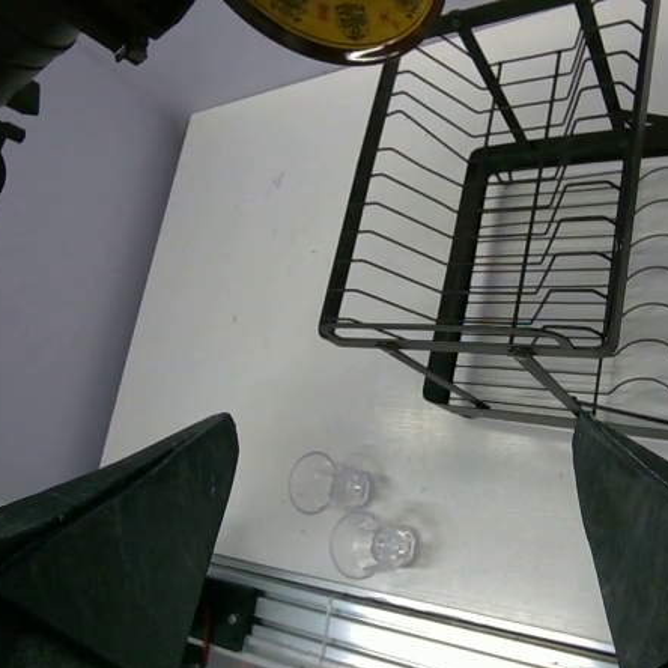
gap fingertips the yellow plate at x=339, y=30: 30.9 cm
